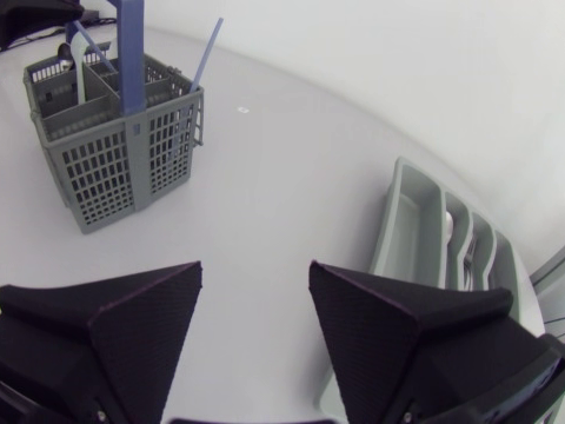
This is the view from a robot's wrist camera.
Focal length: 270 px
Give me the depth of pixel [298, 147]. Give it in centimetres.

roughly 41.3 centimetres

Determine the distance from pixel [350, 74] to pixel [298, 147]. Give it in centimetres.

roughly 32.0 centimetres

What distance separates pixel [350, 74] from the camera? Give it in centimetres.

roughly 57.9 centimetres

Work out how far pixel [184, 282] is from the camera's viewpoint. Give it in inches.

roughly 3.6 inches

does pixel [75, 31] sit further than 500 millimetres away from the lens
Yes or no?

no

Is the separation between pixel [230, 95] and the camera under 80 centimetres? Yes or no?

yes

